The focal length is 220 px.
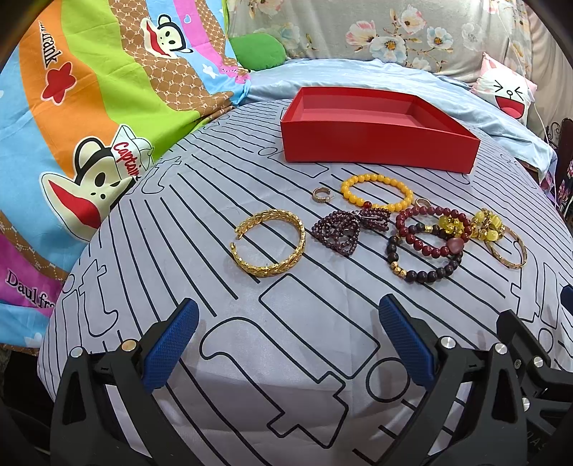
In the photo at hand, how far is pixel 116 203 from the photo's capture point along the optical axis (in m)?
0.265

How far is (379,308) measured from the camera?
112 mm

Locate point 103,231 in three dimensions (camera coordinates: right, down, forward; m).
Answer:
(-0.221, -0.003, 0.197)

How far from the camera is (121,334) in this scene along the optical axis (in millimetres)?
115

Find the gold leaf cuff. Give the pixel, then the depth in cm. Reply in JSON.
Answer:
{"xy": [270, 243], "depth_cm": 16.6}

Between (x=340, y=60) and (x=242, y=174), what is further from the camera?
(x=340, y=60)

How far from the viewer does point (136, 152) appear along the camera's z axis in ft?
0.941

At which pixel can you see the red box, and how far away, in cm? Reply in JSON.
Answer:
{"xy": [376, 143], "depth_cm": 20.5}

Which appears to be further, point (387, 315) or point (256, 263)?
point (256, 263)

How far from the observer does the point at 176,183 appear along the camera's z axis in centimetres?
24.4

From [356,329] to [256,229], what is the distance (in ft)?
0.358

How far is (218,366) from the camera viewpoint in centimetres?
10.4

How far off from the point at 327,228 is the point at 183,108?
1.445 feet

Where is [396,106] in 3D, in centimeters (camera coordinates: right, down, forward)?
(22.3, -25.6, 35.1)

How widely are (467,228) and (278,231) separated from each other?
155 millimetres

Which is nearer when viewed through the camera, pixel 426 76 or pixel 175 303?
pixel 175 303

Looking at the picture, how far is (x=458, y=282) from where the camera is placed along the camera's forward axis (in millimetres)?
120

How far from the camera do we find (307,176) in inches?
8.66

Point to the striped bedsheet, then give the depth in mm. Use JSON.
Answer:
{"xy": [322, 323], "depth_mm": 119}

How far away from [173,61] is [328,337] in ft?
1.999
